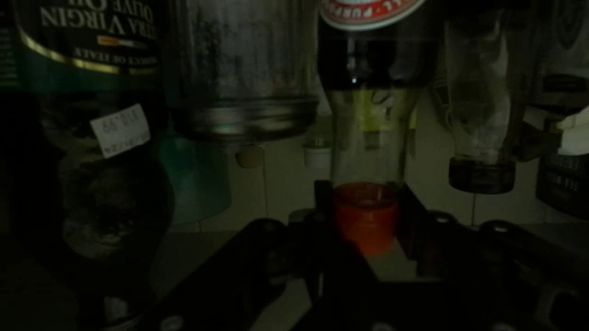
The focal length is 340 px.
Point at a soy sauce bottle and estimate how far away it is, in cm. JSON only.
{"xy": [375, 65], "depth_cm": 12.0}
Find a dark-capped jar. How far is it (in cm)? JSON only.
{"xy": [481, 174], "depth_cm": 22.0}
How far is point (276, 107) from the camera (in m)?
0.15
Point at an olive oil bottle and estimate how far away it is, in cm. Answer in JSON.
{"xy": [99, 151], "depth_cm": 13.2}
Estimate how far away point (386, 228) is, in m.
0.14
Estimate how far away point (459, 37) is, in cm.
20.1
